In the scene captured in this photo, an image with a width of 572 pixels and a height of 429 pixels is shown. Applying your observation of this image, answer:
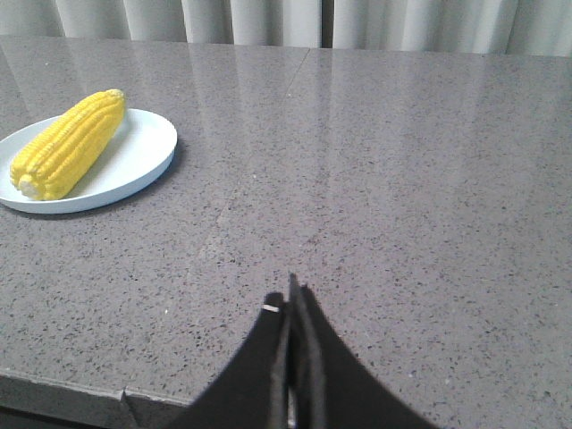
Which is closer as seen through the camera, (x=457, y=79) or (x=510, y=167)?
(x=510, y=167)

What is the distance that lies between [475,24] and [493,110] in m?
0.238

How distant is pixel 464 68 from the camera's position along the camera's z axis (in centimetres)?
64.2

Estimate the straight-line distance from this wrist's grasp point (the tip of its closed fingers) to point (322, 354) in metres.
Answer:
0.036

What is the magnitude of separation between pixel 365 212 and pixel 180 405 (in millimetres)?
211

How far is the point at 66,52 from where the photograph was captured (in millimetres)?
757

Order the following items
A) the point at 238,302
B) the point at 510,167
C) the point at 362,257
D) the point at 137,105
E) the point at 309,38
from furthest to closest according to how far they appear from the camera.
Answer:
1. the point at 309,38
2. the point at 137,105
3. the point at 510,167
4. the point at 362,257
5. the point at 238,302

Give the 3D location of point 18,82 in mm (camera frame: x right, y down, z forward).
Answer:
(-386, -177, 647)

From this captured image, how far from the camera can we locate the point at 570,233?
34.7 cm

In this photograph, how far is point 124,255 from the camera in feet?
1.123

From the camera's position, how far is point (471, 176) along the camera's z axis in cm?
41.5

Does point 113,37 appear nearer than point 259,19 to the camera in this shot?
No

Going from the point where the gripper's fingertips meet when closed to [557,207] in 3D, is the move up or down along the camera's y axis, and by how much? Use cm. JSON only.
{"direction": "up", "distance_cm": 2.9}

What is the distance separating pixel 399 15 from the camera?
0.708 metres

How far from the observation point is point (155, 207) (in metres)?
0.391

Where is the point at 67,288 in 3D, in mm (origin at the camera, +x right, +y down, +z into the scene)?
(-154, 60, 316)

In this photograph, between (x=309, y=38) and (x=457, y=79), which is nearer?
(x=457, y=79)

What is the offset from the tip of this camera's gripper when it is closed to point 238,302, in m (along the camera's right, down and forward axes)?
(-0.034, 0.035, 0.184)

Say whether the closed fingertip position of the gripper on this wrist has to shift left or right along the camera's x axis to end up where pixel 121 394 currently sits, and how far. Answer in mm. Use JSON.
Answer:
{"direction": "left", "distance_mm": 94}

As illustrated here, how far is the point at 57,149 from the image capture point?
15.46 inches

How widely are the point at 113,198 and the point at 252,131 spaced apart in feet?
0.589

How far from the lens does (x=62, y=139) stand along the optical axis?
0.401 meters

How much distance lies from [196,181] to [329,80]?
292 millimetres

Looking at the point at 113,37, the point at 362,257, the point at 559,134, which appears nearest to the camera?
the point at 362,257

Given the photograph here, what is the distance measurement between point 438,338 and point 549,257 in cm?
12.1

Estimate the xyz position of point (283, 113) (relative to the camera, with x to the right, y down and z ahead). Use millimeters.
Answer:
(1, -111, 540)
